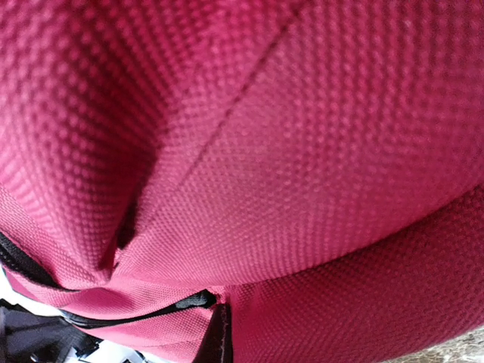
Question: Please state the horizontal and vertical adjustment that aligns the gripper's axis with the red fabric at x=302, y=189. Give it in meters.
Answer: right by 0.012, then up by 0.066

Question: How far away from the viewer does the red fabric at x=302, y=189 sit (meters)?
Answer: 0.045

